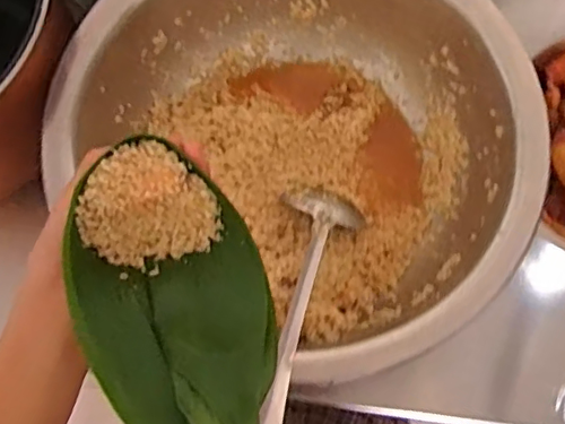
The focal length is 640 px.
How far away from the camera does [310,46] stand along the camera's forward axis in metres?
0.535

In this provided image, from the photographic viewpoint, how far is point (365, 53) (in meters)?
0.527

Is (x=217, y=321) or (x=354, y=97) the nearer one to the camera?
(x=217, y=321)

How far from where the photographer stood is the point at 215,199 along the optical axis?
340 mm

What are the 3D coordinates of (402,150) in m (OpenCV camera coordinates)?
(0.097, -0.049, 0.515)

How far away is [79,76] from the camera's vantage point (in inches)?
17.54

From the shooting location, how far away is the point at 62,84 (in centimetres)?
44.1

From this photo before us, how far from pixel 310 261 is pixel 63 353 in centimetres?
16.2

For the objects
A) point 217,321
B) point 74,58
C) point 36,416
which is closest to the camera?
point 217,321

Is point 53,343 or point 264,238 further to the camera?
point 264,238

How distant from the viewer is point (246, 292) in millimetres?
308

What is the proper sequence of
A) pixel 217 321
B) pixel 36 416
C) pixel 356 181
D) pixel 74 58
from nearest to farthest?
pixel 217 321, pixel 36 416, pixel 74 58, pixel 356 181

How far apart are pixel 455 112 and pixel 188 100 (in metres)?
0.213

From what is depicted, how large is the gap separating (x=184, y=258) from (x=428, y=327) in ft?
0.510

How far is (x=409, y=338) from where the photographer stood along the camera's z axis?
1.264 feet

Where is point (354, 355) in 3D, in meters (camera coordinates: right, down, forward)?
(0.043, 0.087, 0.382)

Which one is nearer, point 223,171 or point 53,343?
point 53,343

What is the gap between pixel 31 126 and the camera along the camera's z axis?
1.446 feet

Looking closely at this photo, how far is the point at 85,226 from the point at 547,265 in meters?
0.441

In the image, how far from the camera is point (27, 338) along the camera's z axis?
323 millimetres

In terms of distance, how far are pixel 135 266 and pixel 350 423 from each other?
0.275 metres

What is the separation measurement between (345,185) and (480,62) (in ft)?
0.440

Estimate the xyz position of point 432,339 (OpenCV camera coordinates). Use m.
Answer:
(0.092, 0.078, 0.387)
